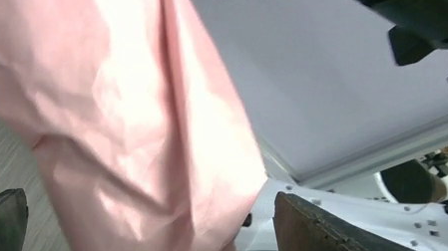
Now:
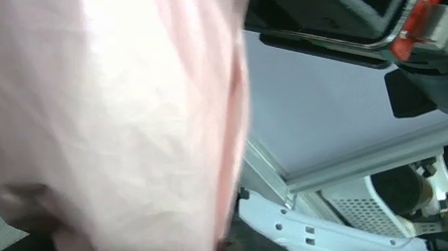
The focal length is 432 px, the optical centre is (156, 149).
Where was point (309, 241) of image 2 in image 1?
hidden
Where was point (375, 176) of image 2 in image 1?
[385, 173]
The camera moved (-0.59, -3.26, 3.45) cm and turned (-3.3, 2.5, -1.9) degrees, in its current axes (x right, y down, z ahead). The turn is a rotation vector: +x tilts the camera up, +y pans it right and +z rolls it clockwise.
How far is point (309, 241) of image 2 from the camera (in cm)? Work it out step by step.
Same point in image 1: hidden, so can't triangulate
Depth ≈ 36.7 cm
